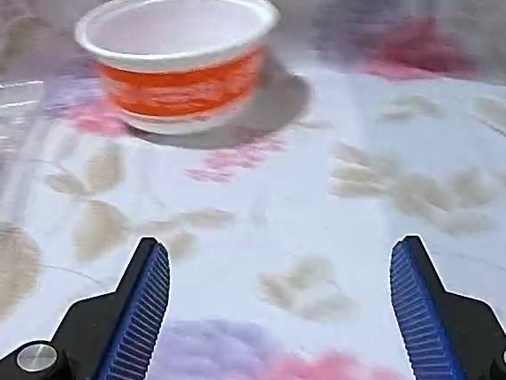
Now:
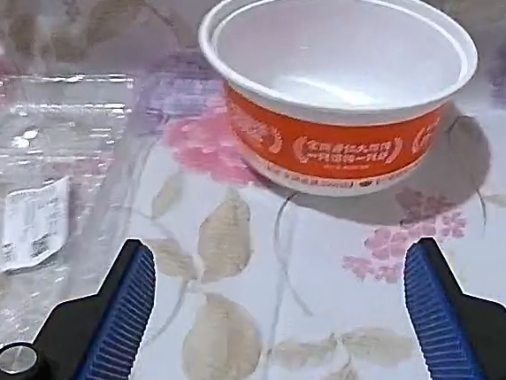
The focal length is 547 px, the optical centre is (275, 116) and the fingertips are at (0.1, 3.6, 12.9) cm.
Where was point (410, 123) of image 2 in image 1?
[225, 66]
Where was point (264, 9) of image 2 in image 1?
[125, 13]
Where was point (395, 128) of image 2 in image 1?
[213, 70]
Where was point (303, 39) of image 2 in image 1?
[151, 26]
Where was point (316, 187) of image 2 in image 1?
[166, 126]
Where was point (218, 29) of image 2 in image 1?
[90, 28]
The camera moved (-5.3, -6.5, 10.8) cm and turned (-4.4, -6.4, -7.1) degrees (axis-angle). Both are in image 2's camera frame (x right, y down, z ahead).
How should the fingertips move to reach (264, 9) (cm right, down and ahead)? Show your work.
Match in image 1: (125, 13)
Lens distortion: too large to triangulate
Depth ≈ 32.5 cm
Right of the camera = (x - centre x) · depth / focal length = (264 - 275) · 32.5 / 547 = -0.7 cm
Down from the camera = (y - centre y) · depth / focal length = (9 - 116) · 32.5 / 547 = -6.4 cm
From the fingertips = (right, down, depth) - fingertips = (-0.7, -6.4, 32.5) - (0.1, 3.6, 12.9) = (-0.8, -10.0, 19.6) cm
Is that point where the fingertips would close? no
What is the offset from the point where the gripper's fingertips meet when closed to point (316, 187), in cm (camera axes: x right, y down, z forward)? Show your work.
Match in image 1: (166, 126)
Lens distortion: small
Corrected for the turn = (166, 126) rotated by (4.4, 6.4, 7.1) degrees = (230, 75)
Parallax in y = 75 - 187 = -112 px
Pixels from centre = 75 - 116 = -41 px
Depth = (focal length · move down - pixels from centre · move ahead) / parallax = (547 · (-6.5) - (-41) · 10.8) / (-112) = (-3555.5 - (-442.8)) / (-112) = -3112.7 / (-112) = 27.8 cm
Right of the camera = (x - centre x) · depth / focal length = (316 - 275) · 27.8 / 547 = 2.1 cm
Down from the camera = (y - centre y) · depth / focal length = (187 - 116) · 27.8 / 547 = 3.6 cm
From the fingertips = (right, down, depth) - fingertips = (2.1, 3.6, 27.8) - (0.1, 3.6, 12.9) = (2.0, 0.0, 14.9) cm
Is that point where the fingertips would close? no
